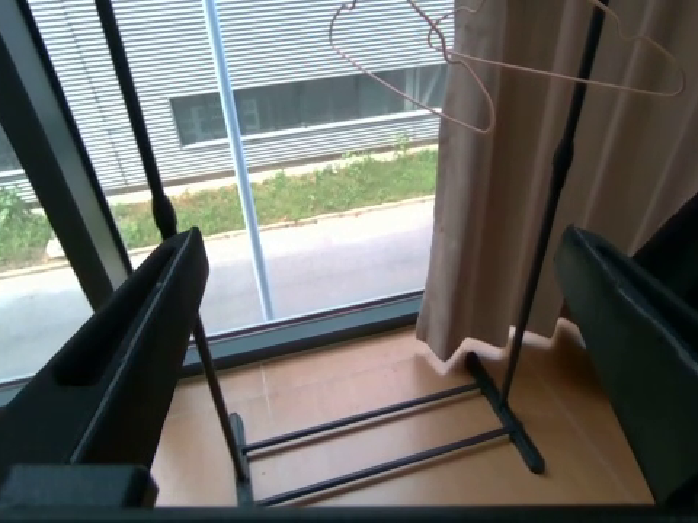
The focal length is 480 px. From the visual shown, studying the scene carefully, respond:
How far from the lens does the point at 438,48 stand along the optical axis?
1.06 m

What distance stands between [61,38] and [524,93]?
938 mm

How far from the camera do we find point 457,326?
1387 millimetres

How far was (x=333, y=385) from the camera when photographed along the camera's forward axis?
4.626 feet

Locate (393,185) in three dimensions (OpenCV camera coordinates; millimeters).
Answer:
(120, -211, 1318)

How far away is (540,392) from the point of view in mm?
1394

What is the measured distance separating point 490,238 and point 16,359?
4.299 ft

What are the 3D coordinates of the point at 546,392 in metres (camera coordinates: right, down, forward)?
(0.575, 0.386, 1.394)

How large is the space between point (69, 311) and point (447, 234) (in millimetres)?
1001

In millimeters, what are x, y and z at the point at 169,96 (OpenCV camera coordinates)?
(-389, -356, 1024)

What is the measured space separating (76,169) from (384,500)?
1.03 m

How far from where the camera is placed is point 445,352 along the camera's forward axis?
142.7 centimetres

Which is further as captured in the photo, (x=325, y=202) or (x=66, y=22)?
(x=325, y=202)

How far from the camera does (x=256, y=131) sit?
1.13 m

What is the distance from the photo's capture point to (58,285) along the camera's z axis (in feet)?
3.92

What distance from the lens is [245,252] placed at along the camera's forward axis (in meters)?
1.32

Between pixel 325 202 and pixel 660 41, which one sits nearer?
pixel 660 41

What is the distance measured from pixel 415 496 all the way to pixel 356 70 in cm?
101.4

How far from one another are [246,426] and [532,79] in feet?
3.65

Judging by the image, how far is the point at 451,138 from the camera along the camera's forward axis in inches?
42.24

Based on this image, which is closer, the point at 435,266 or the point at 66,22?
the point at 66,22
